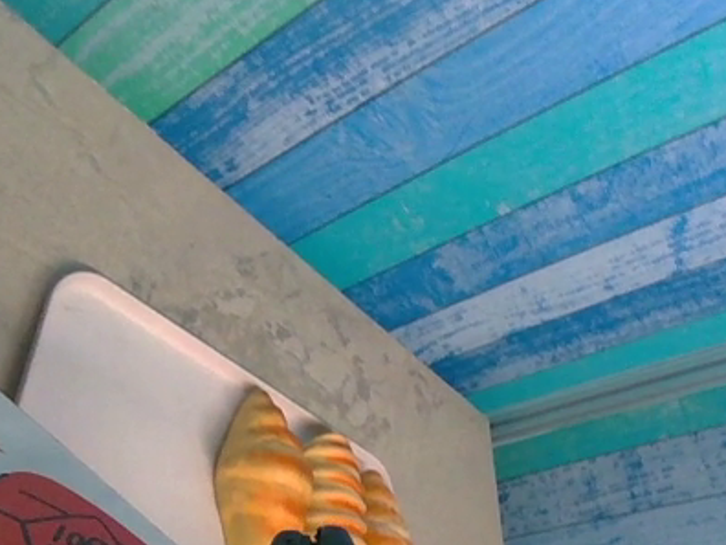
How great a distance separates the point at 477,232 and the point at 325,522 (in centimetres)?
33.6

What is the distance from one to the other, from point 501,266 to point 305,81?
0.306m

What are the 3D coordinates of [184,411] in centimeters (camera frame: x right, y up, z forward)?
(-12.4, -9.6, 48.2)

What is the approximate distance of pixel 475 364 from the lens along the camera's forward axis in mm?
911

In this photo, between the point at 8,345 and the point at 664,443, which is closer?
the point at 8,345

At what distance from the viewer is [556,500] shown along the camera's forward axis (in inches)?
36.47

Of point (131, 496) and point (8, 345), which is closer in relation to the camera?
point (8, 345)

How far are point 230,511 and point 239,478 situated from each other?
0.077ft

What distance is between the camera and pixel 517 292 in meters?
0.803

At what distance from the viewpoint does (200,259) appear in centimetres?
56.8

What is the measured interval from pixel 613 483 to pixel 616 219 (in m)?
0.365

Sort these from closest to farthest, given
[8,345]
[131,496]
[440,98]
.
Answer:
[8,345], [131,496], [440,98]

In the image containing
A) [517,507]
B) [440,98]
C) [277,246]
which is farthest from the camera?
[517,507]

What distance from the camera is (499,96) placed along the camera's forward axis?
0.604 meters

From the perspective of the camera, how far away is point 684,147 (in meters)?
0.655

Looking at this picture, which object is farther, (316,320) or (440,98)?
(316,320)

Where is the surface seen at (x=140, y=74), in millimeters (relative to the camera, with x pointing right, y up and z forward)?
(-177, 157, 564)

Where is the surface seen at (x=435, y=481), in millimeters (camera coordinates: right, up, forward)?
(78, -227, 772)

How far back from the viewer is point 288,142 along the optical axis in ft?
2.056

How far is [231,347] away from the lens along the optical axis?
56.0 cm

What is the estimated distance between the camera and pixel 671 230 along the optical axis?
736mm

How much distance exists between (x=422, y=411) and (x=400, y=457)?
3.65 inches
